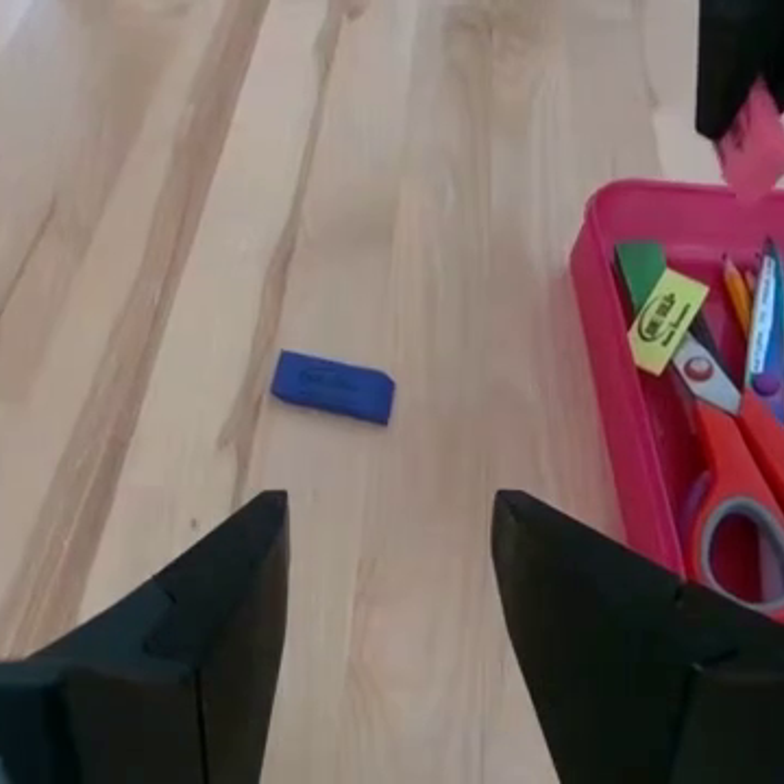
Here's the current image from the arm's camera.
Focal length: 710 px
the red scissors L-R distance from jaws: Right: 6.1 inches
end effector tip to the pink eraser seen at (756, 151) distance: 7.3 inches
approach-axis distance from the jaw tips to the red scissors: 5.2 inches
finger-to-yellow eraser seen at (663, 319) gap: 9.4 inches
